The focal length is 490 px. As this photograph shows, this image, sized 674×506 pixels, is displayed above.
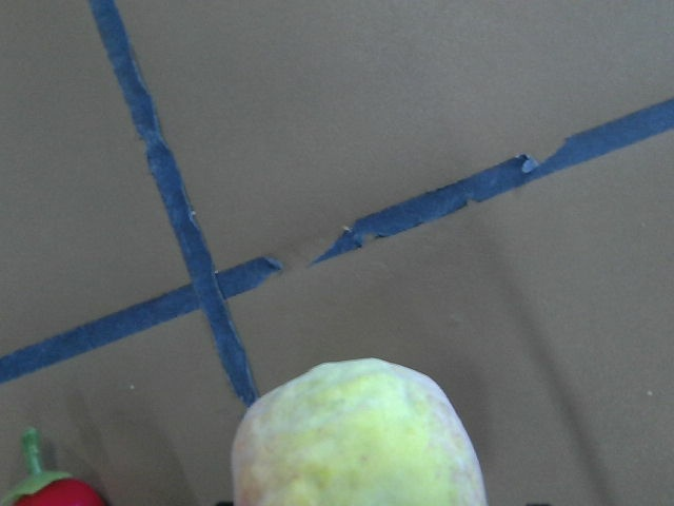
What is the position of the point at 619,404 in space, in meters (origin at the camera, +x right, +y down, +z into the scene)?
(0.098, 0.053, 0.168)

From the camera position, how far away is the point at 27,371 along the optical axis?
0.615 feet

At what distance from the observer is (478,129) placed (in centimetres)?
17.5

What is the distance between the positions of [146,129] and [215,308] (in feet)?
0.24

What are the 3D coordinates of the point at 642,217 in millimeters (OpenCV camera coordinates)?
(106, -12, 169)

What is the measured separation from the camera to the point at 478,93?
17.5 cm

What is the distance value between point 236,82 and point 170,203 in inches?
2.05

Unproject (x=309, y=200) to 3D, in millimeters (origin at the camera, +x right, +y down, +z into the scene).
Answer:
(-11, -19, 179)

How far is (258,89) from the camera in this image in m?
0.18

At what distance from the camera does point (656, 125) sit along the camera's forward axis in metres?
0.17

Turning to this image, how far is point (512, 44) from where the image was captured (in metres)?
0.17

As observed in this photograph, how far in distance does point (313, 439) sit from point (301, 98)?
0.394ft

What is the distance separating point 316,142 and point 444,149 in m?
0.05

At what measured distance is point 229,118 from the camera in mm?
183

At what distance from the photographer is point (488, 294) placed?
17.3cm

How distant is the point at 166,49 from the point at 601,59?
15.9cm

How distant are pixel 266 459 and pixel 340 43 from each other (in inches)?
5.60

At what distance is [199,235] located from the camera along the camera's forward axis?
7.19 inches

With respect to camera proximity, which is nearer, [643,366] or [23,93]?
[643,366]
